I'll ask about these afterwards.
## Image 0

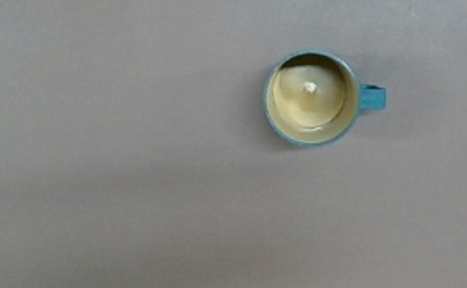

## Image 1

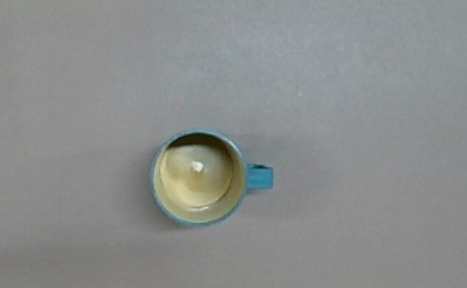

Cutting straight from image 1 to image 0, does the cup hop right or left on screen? Right
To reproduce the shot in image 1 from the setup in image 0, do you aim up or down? Up
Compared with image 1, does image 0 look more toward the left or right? Left
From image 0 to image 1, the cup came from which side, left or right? Right
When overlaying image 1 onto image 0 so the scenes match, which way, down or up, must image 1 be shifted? Up
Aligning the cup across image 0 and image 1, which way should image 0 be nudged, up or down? Down
